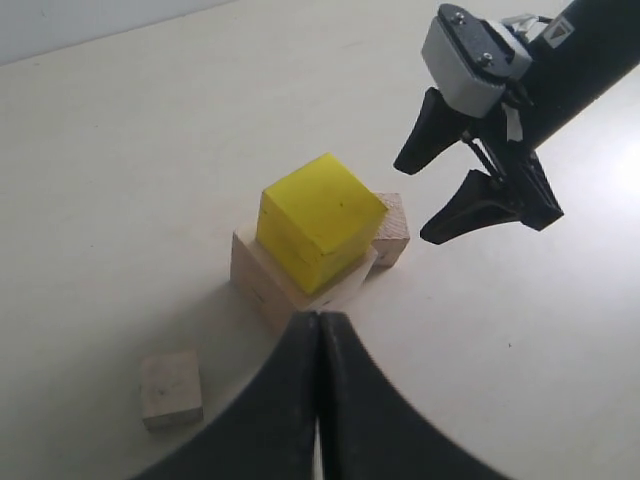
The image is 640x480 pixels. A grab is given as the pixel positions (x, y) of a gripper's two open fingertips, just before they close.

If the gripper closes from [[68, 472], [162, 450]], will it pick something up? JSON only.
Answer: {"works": false, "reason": "slips"}

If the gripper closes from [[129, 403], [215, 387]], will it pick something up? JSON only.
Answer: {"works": true}

